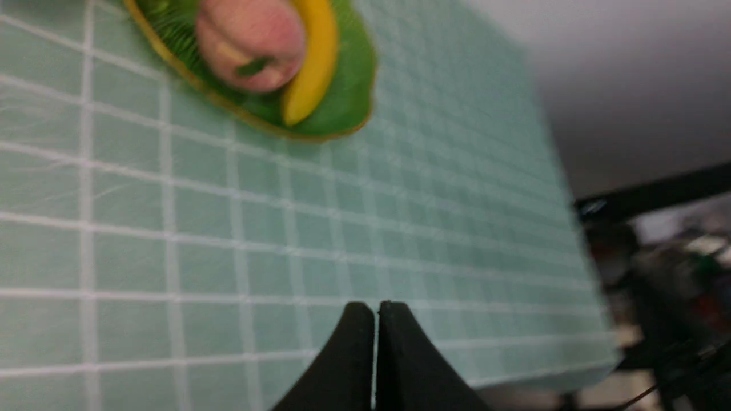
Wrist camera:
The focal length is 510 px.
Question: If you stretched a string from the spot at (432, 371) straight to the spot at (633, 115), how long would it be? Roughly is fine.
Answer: 1077 mm

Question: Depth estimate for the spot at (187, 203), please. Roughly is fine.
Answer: 325 mm

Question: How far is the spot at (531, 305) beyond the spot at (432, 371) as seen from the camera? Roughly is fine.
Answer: 503 mm

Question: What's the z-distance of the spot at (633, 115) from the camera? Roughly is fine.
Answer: 1011 mm

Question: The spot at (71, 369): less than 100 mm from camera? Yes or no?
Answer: no

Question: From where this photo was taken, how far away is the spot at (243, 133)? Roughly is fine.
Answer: 369 mm

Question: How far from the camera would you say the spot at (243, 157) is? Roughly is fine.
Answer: 364 mm

